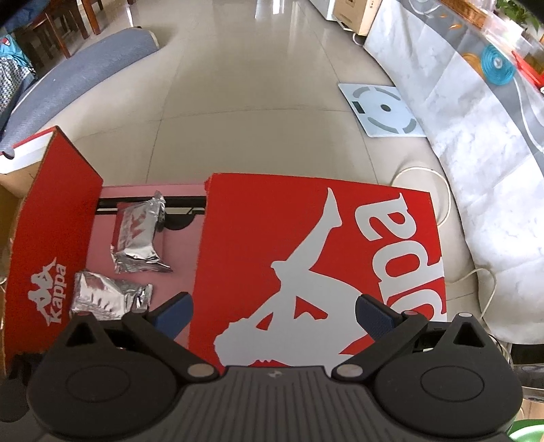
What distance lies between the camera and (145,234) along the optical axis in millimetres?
231

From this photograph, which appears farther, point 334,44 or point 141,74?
point 334,44

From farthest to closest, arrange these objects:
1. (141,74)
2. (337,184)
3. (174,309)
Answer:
(141,74) > (337,184) > (174,309)

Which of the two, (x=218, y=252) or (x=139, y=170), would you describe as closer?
(x=218, y=252)

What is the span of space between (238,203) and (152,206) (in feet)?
0.322

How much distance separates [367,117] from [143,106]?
2.418 feet

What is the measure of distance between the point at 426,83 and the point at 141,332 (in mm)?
914

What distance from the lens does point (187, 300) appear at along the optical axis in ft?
0.374

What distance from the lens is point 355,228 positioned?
22.8cm

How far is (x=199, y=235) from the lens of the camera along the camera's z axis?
0.267 m

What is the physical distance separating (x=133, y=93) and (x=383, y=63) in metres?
0.989

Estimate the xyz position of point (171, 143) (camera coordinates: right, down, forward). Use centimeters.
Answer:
(-28.7, -25.8, 64.2)

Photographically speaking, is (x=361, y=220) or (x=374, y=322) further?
(x=361, y=220)

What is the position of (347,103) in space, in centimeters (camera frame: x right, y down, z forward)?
(23.9, -42.5, 72.0)

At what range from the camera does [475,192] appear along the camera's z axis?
499mm

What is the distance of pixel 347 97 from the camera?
0.719m

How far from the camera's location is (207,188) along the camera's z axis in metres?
0.238

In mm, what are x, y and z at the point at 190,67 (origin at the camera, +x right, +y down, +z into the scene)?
(-321, -646, 785)

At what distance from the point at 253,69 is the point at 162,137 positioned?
426 mm

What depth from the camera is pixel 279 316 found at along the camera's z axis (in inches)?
7.87

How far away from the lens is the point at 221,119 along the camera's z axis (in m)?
0.676

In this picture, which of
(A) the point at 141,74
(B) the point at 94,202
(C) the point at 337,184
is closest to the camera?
(C) the point at 337,184

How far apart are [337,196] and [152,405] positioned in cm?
22.8
